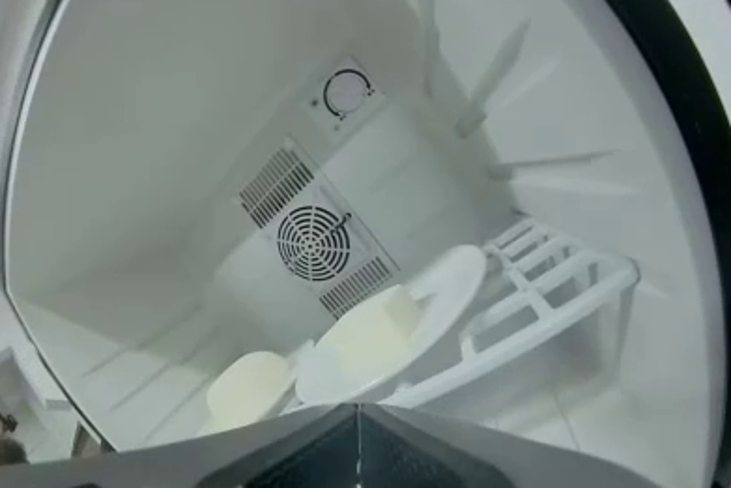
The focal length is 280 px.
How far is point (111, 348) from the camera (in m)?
0.219
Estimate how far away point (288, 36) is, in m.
0.174
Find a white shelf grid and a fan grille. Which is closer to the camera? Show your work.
White shelf grid: pixel (528, 292), depth ~ 11.6 cm
Fan grille: pixel (311, 236), depth ~ 28.3 cm
Depths: 11.6 < 28.3
Closer to the camera: white shelf grid
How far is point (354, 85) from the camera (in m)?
0.234
